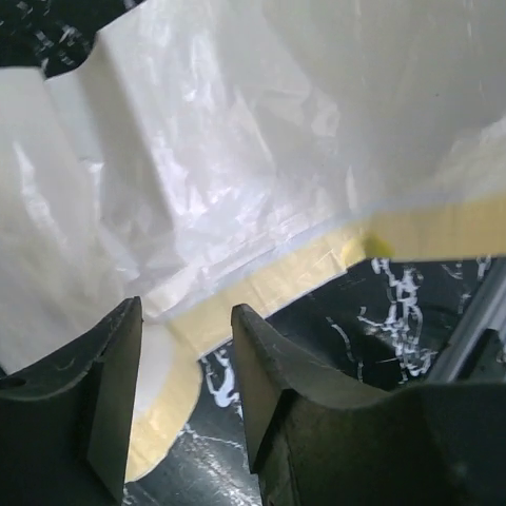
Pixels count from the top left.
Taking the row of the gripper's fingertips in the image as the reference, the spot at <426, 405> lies below it.
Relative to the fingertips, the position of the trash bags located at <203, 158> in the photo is higher.
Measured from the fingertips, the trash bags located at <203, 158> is 118 millimeters away.
